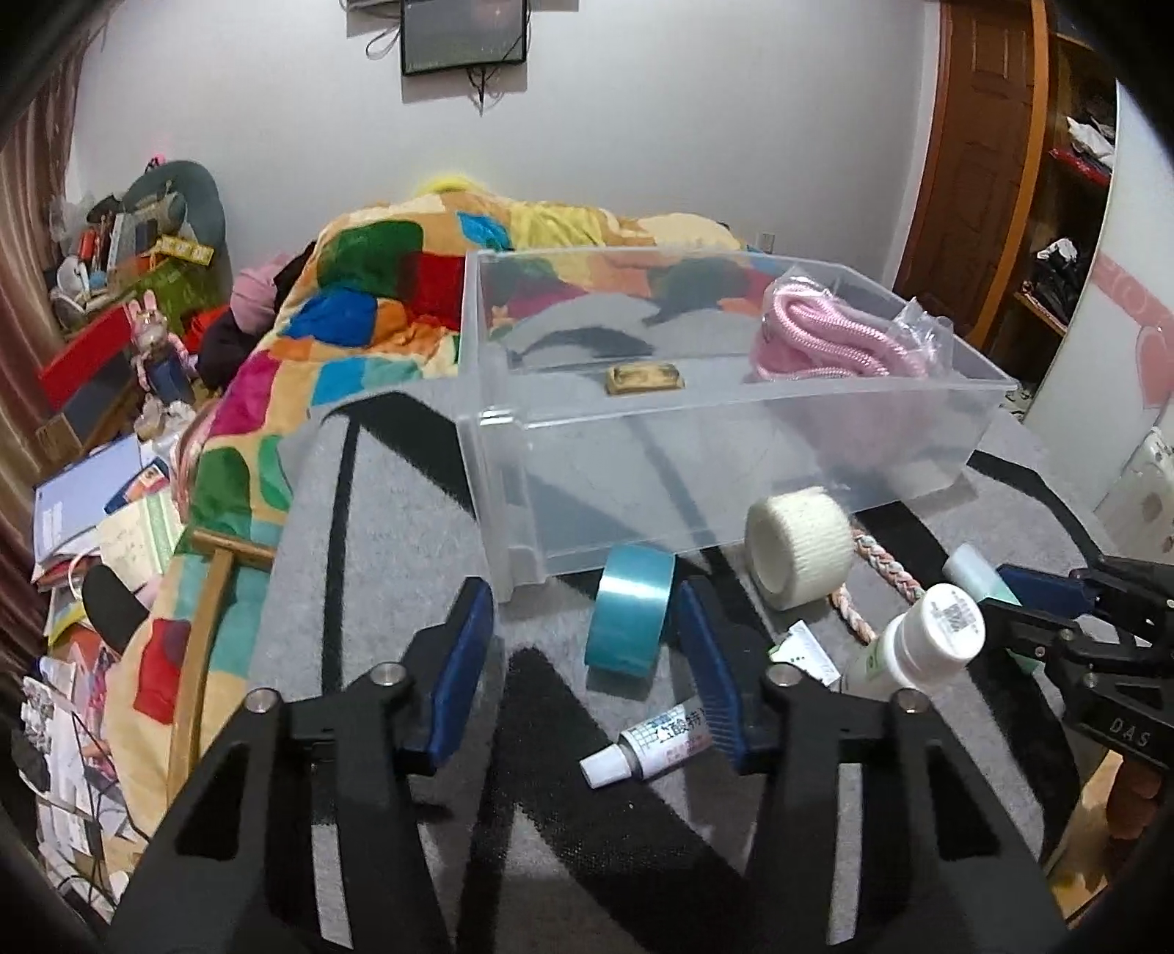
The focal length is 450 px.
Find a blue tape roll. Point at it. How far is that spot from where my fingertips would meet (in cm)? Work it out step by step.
Where the fingertips would meet: pixel (586, 592), depth ≈ 13.1 cm
Blue tape roll: pixel (637, 574), depth ≈ 11.8 cm
Ahead = object depth - fingertip depth = 11.8 - 13.1 = -1.3 cm
Right of the fingertips ≈ 1.4 cm
Down from the fingertips ≈ -0.8 cm
Straight-line distance = sqrt(ahead^2 + right^2 + down^2) = sqrt((-1.3)^2 + 1.4^2 + (-0.8)^2) = 2.1 cm
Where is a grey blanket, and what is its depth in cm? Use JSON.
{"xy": [519, 800], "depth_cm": 10.0}
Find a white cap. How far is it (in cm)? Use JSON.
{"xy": [609, 766], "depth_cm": 10.0}
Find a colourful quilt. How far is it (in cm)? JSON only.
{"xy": [368, 316], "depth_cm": 50.8}
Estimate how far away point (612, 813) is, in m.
0.098
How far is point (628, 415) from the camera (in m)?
0.110
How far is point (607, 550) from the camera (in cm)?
15.2
